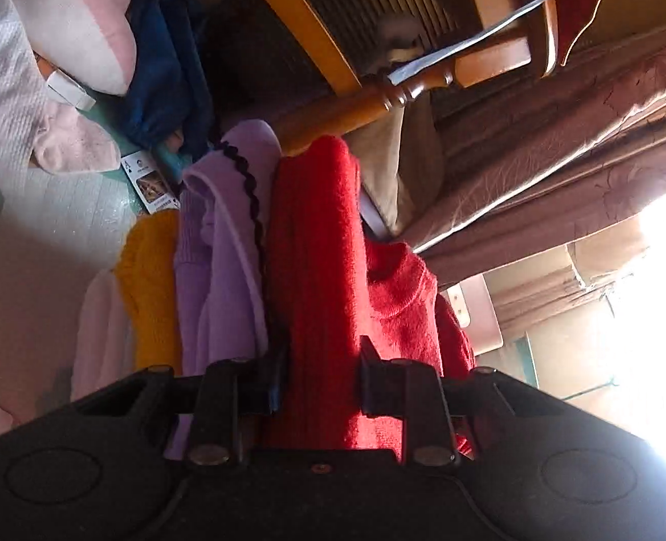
Input: Estimate the true distance between the lilac garment at pixel (223, 274) and the spot at pixel (175, 359). [centimetres] Reply in plain English.
Output: Straight line: 5.0 cm.
Input: Estimate the true distance between the folded red sweater at pixel (315, 284) and the yellow knit at pixel (149, 284). [centimetres] Reply in plain English.
Output: Straight line: 9.0 cm.
Input: Estimate the true distance between the spot at pixel (167, 193) and the spot at pixel (319, 350). [centimetres] Reply in plain English.
Output: Straight line: 28.3 cm.
Input: Estimate the true distance between the spot at pixel (516, 394) and the spot at pixel (606, 341). [centimetres] Reply in plain English.
Output: Straight line: 196.1 cm.
